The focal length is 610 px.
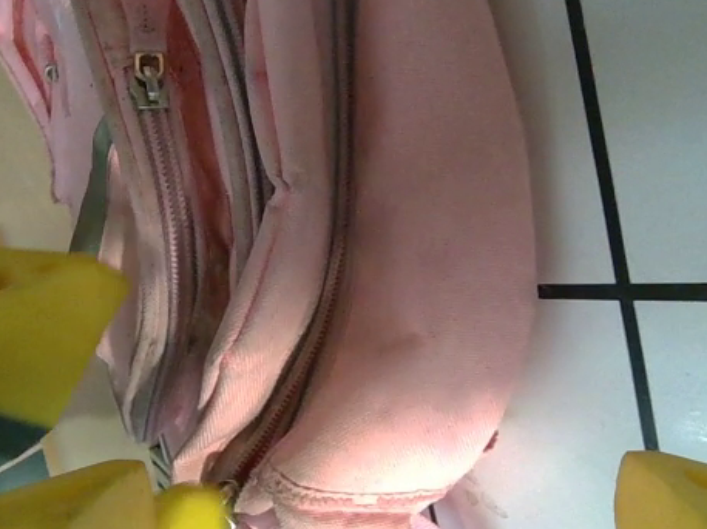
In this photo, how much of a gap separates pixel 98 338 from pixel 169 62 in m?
0.079

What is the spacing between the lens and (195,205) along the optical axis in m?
0.163

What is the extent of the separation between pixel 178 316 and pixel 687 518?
0.127 meters

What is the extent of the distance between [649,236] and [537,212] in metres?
0.031

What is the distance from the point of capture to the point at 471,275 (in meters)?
0.141

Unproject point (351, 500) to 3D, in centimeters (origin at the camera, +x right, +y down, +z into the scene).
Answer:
(-0.1, 5.9, 15.2)

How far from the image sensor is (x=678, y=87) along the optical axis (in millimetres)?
118

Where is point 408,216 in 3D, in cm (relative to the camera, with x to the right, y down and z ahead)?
(1.3, -1.1, 14.2)

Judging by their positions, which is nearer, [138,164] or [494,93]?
[494,93]

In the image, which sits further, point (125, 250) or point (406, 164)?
point (125, 250)

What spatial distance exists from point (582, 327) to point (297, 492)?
0.269 ft

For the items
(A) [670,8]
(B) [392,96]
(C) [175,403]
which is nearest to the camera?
(A) [670,8]

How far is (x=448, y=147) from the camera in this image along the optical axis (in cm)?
13.7

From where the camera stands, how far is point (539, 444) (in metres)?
0.174

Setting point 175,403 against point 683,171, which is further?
point 175,403

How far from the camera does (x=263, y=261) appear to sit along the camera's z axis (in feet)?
0.450

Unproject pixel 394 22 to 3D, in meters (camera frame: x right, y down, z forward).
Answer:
(0.009, -0.054, 0.136)

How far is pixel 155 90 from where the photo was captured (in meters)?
0.162

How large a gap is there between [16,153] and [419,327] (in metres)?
0.675

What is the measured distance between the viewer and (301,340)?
5.95 inches

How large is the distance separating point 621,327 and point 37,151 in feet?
2.301

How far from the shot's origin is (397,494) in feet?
0.501

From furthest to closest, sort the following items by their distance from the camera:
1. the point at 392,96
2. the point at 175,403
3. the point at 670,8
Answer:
the point at 175,403 > the point at 392,96 > the point at 670,8
